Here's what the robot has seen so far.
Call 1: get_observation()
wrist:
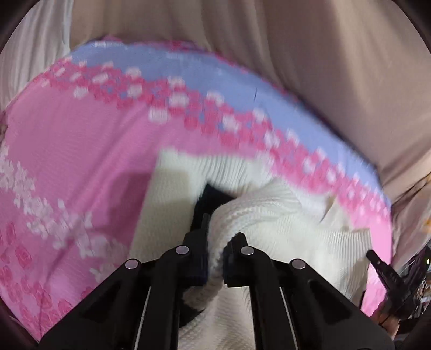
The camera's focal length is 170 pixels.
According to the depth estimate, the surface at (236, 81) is 369 mm from the camera.
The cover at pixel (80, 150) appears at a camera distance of 173 mm.
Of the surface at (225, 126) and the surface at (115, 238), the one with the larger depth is the surface at (225, 126).
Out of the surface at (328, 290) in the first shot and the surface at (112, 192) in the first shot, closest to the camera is the surface at (328, 290) in the first shot.
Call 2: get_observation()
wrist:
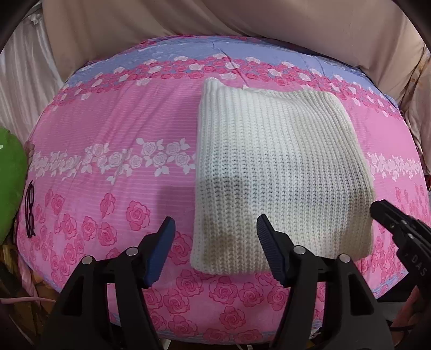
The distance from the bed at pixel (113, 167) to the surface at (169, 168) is 91 mm.
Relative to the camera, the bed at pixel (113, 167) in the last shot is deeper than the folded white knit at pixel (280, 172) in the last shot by 62 mm.
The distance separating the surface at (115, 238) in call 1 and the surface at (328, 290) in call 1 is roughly 192 mm.
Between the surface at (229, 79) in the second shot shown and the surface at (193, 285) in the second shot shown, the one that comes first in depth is the surface at (193, 285) in the second shot shown.
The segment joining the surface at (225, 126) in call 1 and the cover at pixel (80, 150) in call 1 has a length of 239 mm.
